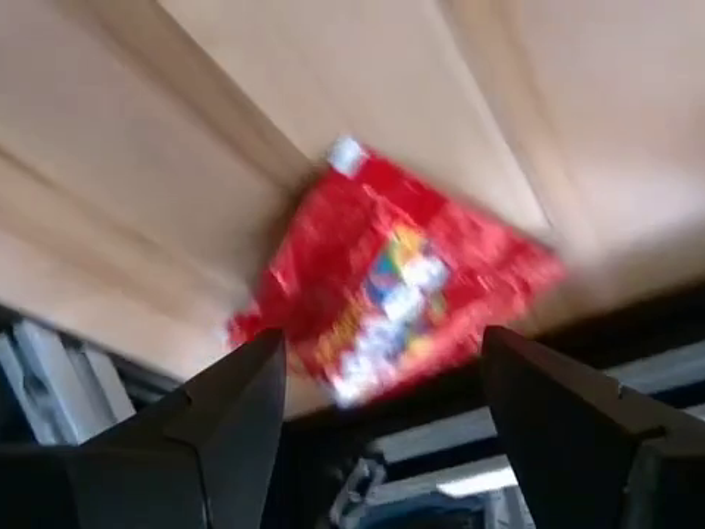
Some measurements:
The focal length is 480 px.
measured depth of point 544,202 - 110 mm
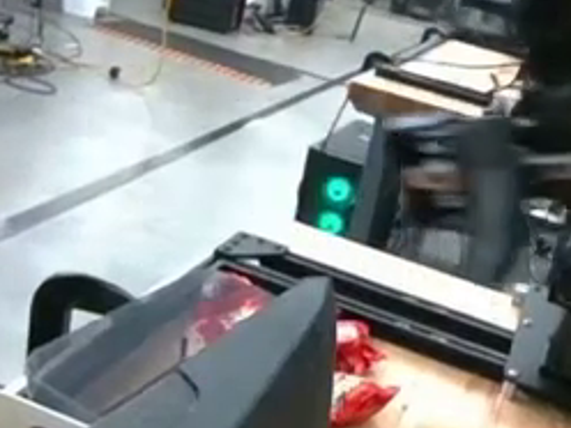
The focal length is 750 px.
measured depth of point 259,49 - 5550 mm
